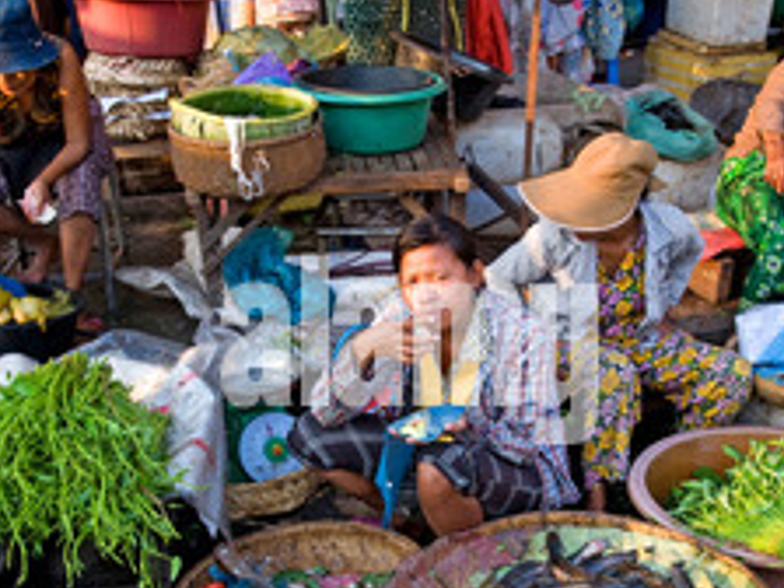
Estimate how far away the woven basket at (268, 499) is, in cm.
353.0
